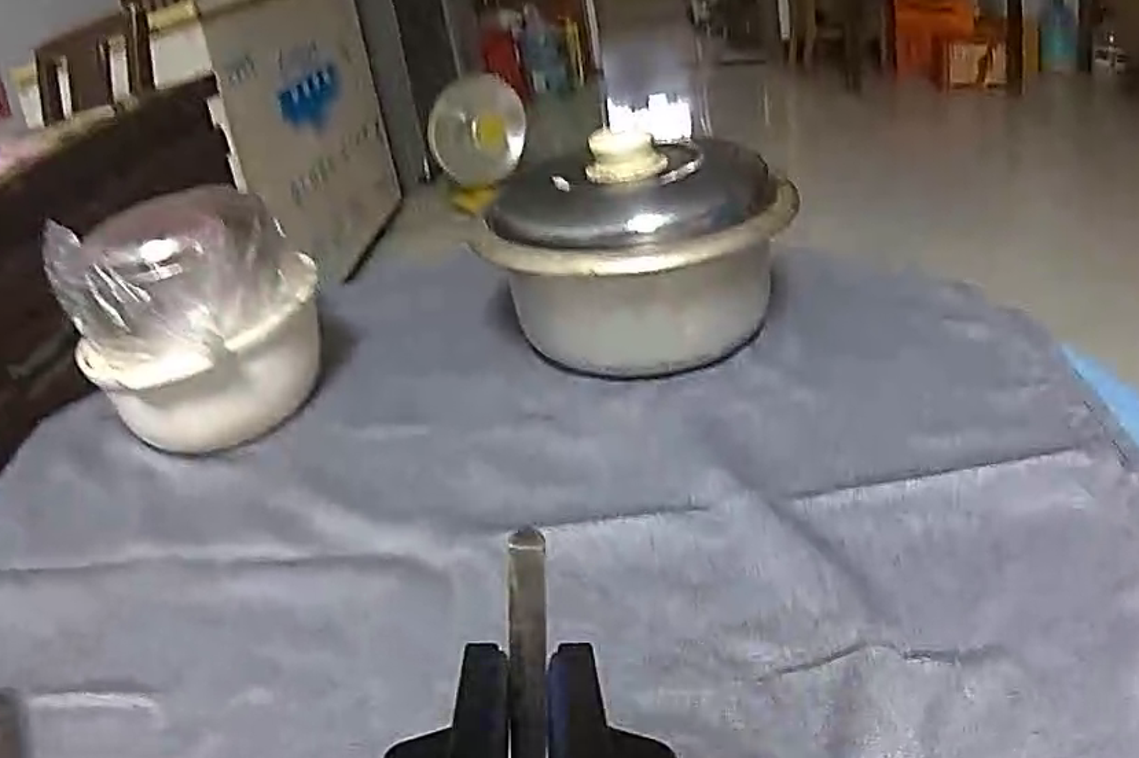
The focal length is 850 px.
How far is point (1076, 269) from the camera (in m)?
1.779
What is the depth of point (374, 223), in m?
2.571
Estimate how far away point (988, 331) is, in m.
0.521
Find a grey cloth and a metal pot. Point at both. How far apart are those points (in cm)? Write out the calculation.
Grey cloth: at (871, 559), depth ≈ 37.7 cm
Metal pot: at (635, 249), depth ≈ 47.6 cm
Offset in the image plane ≈ 19.6 cm
Depth offset = 47.6 - 37.7 = 9.9 cm
Distance = sqrt(offset in the image plane^2 + depth offset^2) = sqrt(19.6^2 + 9.9^2) = 22.0 cm
